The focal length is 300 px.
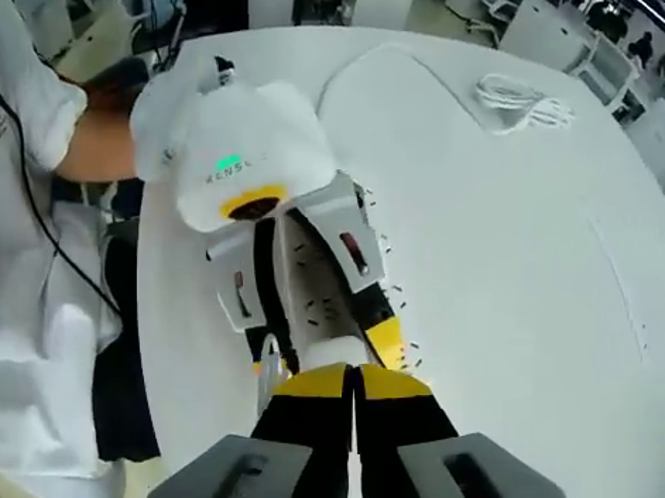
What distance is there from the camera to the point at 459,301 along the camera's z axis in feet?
0.84

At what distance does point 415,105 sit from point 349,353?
1.168ft

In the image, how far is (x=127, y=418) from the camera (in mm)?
257

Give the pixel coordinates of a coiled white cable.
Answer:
[523, 99]

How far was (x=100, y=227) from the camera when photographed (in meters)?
0.36

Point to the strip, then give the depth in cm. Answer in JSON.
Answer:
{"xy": [309, 304], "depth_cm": 21.4}

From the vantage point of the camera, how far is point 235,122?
0.11m

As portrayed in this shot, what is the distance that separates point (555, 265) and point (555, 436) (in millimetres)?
202

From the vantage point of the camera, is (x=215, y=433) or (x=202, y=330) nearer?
(x=215, y=433)

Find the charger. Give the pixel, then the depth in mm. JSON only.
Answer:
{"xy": [340, 356], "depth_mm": 149}

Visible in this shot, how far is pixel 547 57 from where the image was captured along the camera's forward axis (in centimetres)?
164.1

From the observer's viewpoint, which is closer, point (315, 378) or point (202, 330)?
point (315, 378)

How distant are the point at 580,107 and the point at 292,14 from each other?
5.813ft

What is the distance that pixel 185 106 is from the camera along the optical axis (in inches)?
4.36

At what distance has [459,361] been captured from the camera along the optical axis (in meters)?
0.23

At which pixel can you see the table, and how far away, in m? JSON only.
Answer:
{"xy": [523, 268], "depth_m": 0.279}

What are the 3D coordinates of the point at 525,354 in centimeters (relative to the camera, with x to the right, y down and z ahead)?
(18.8, 10.8, 23.7)

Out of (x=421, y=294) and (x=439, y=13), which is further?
(x=439, y=13)

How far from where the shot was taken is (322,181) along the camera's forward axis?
129 millimetres

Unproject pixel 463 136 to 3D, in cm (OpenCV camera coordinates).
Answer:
(17.7, -15.3, 35.8)

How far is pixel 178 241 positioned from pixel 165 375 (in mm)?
120
